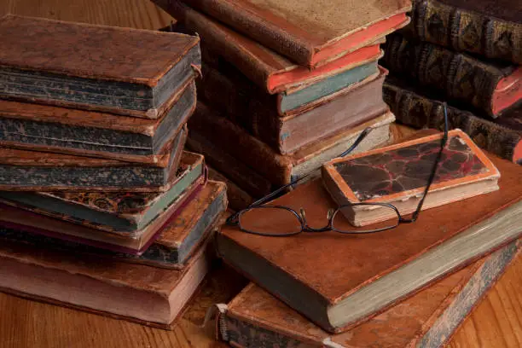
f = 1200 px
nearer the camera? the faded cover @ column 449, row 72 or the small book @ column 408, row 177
the small book
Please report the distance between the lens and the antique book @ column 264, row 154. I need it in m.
1.00 m
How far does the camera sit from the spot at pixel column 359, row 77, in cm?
101 cm
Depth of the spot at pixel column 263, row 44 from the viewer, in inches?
39 in
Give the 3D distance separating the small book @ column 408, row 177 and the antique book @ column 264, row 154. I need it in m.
0.13 m
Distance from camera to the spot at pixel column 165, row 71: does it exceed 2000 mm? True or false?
false
